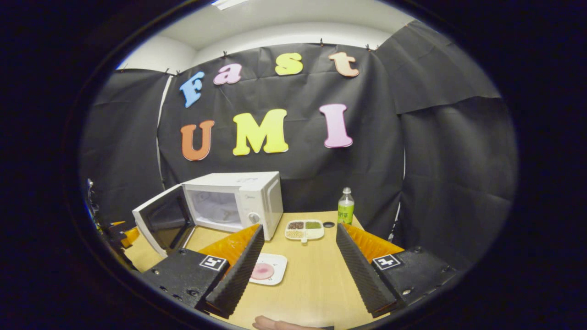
Q: So is the surface at x=287, y=136 further from the camera than 1000 millimeters, would you say? Return JSON.
A: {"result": false}
Q: Let me know the depth of the surface at x=251, y=64. [mm] Return JSON.
A: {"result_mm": 774}
Q: From the camera, how far is the surface at x=296, y=58, in mm? Return JSON.
A: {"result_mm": 754}
Q: Is the surface at x=408, y=104 less than 1000 millimeters from the camera? Return JSON.
A: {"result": true}
Q: How much larger is the depth of the surface at x=224, y=104 than that of the surface at x=402, y=223, in mm? Return JSON.
A: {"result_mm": 131}
Q: I want to know how far the surface at x=307, y=149 is from the camera. [mm] Return JSON.
A: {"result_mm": 802}
Q: How far does the surface at x=287, y=136 sit from the surface at x=402, y=223, in mm? Return JSON.
A: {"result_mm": 969}
